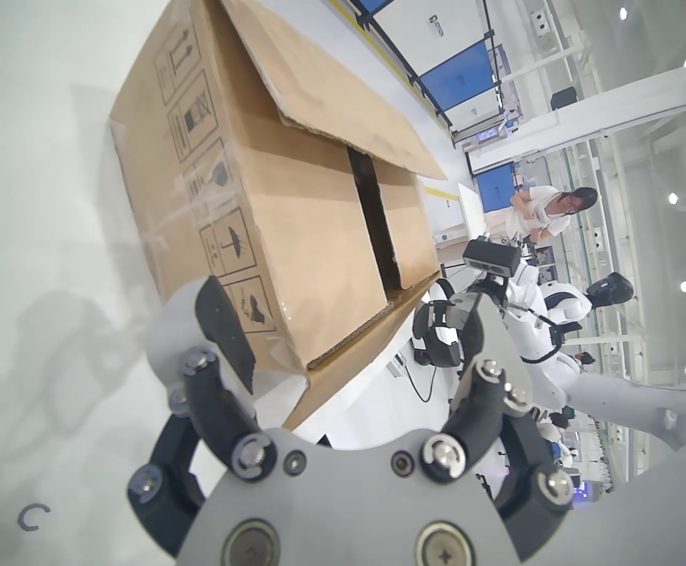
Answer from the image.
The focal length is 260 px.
Q: How do the surface at (281, 181) and the surface at (593, 261) compare, which is closer to the camera?
A: The surface at (281, 181)
Q: What's the depth of the surface at (104, 297) in this frame?
A: 0.20 metres
Q: What's the straight distance from the surface at (104, 297) over to the surface at (579, 302)?
A: 2.08 metres
Q: Please compute the straight-line distance between the surface at (466, 130) and the surface at (593, 261).
A: 3.86 metres
Q: What's the camera's distance to the surface at (222, 16)?
A: 0.13 metres
Q: How far away from the viewer does the surface at (579, 302) sit?
A: 1.51 metres
